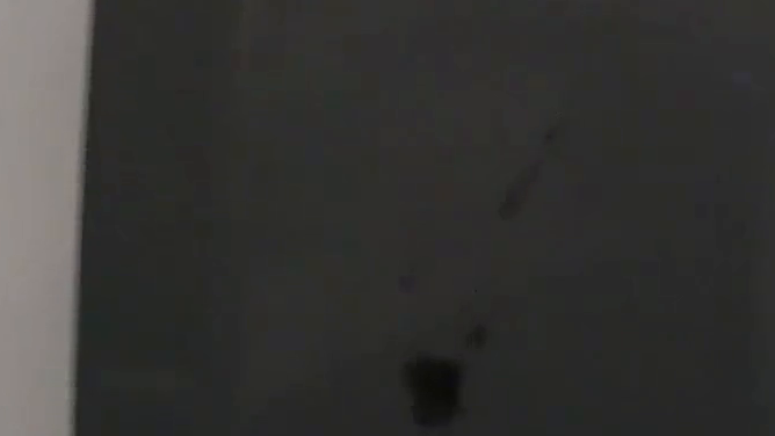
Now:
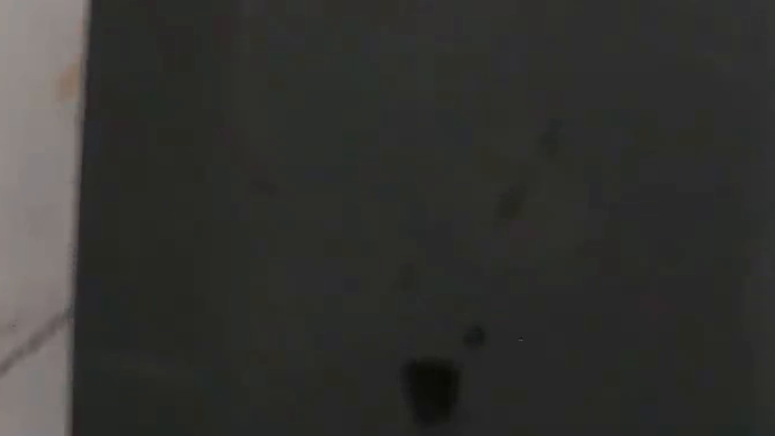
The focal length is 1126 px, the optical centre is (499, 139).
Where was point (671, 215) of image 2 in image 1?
moved
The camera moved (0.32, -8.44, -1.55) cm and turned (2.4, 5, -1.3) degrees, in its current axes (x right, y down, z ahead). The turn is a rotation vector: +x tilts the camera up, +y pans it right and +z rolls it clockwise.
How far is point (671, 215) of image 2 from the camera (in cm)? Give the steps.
Same point in image 1: it moved, so can't triangulate
Depth: about 8.4 cm
